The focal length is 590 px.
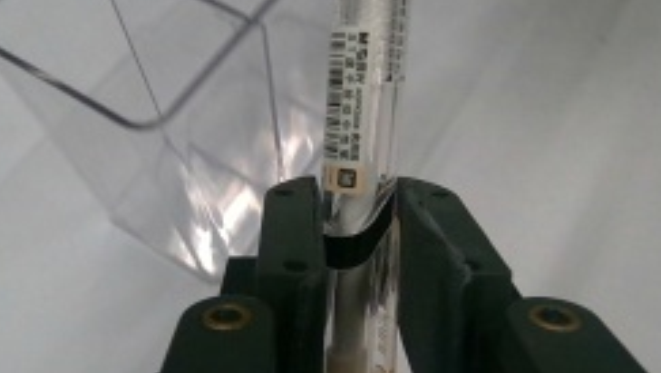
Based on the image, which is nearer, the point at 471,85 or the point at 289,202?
the point at 289,202

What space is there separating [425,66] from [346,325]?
0.641 ft

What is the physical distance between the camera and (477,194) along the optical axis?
239mm

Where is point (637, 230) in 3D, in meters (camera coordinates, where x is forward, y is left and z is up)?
(0.232, -0.120, -0.017)

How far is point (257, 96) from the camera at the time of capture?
18.0 centimetres

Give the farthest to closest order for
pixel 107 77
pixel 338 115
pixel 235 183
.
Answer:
1. pixel 107 77
2. pixel 235 183
3. pixel 338 115

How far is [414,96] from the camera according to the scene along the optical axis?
0.857ft

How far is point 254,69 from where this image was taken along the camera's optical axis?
0.557 feet

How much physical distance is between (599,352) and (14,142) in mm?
251

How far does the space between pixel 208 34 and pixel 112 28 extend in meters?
0.043

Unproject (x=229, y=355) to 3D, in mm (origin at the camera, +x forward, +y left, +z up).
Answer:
(62, 11, -18)

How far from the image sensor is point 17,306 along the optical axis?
216 millimetres

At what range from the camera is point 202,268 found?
218mm

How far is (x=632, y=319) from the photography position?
0.704ft

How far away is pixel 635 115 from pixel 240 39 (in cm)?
18.6

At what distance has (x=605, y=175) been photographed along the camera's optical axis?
244 mm

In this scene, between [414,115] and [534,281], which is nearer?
[534,281]
